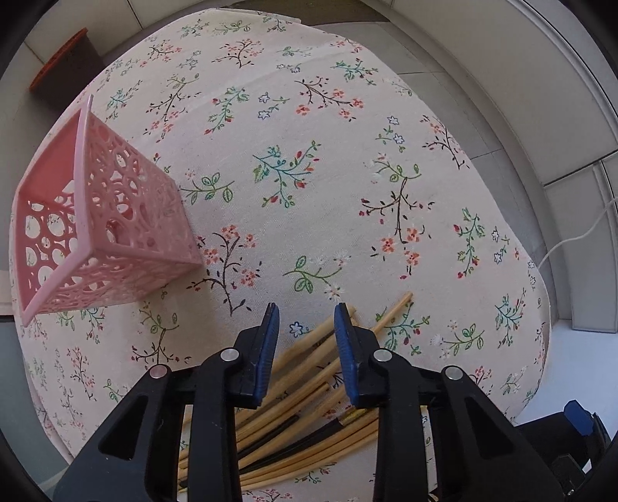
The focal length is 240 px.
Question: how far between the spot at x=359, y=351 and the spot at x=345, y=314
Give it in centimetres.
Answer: 2.9

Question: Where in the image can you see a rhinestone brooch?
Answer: not visible

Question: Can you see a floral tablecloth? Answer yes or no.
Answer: yes

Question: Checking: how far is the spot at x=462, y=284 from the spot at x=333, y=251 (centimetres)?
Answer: 10.4

